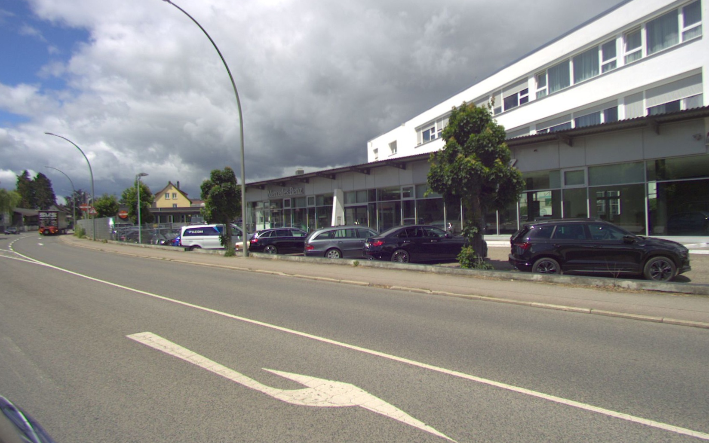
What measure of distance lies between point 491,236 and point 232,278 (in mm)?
15390

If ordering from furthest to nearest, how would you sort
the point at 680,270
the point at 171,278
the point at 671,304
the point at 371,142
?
the point at 371,142
the point at 171,278
the point at 680,270
the point at 671,304

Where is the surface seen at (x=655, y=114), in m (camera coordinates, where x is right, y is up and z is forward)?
(11.62, 4.00, 16.05)

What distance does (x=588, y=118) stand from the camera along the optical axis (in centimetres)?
2179

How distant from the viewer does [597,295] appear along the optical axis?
26.1ft

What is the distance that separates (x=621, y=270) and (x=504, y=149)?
4275mm

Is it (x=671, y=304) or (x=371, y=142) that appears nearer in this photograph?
(x=671, y=304)

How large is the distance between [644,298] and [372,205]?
78.1ft

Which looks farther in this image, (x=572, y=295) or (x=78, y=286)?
(x=78, y=286)

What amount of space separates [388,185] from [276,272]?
1669cm

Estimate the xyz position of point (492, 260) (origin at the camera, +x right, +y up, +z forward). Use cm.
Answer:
(419, -115, 1286)

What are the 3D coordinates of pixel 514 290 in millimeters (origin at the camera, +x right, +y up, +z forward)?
(3312, -1391, 8795)

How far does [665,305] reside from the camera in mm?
6870

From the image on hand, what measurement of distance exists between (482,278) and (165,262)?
13454mm

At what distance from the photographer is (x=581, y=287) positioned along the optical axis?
8717 mm

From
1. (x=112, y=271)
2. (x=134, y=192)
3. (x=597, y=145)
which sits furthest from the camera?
(x=134, y=192)

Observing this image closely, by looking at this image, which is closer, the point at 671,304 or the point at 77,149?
the point at 671,304

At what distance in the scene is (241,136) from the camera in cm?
1853

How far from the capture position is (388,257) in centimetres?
1488

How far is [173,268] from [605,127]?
1864 cm

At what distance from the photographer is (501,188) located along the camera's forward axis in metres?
12.5

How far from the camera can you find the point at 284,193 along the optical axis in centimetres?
3830

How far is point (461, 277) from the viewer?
35.1 feet
